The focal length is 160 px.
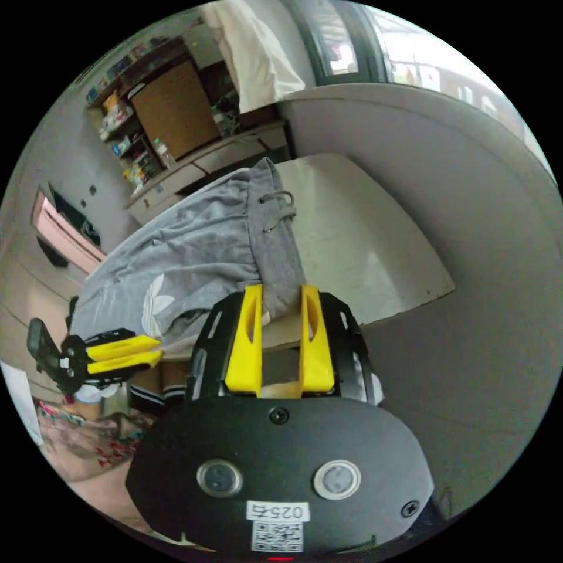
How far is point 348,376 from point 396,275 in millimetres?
147

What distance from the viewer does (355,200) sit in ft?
0.72

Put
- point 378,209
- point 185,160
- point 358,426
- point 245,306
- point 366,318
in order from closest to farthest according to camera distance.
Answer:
point 358,426 → point 245,306 → point 366,318 → point 378,209 → point 185,160

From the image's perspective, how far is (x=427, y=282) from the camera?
143mm

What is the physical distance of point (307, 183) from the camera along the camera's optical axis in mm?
261

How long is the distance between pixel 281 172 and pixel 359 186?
16.9cm

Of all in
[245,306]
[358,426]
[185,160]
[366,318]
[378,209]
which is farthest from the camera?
[185,160]

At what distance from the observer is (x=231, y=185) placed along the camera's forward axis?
1.011 feet

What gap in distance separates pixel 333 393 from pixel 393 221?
23.1cm

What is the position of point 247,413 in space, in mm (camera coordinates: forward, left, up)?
(44, 11, -41)

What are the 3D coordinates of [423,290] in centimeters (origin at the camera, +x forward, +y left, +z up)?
(14.2, -15.5, -0.3)

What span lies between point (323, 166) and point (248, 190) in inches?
6.48

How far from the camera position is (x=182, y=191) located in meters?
0.99

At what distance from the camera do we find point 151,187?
0.80 metres

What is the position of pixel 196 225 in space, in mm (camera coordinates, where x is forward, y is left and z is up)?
(261, 155, 112)

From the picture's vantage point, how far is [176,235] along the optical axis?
10.69 inches

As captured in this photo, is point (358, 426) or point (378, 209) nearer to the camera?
point (358, 426)

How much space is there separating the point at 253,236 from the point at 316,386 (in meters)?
0.19

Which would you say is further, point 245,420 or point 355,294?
point 355,294

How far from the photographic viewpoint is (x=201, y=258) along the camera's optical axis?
0.23 meters

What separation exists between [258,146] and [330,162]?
81.6 centimetres

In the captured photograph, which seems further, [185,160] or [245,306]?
[185,160]

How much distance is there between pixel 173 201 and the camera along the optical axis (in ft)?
3.12
